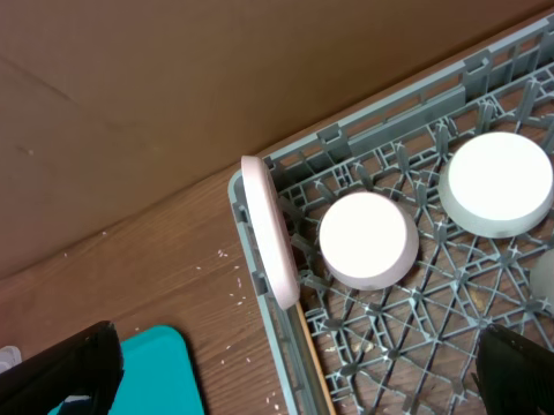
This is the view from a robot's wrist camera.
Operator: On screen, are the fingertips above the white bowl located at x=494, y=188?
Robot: no
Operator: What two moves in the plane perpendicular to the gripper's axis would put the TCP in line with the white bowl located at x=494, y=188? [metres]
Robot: right: 0.199 m / down: 0.071 m
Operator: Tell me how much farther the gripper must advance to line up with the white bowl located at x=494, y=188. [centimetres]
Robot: approx. 28.3 cm
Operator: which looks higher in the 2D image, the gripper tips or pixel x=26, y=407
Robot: the gripper tips
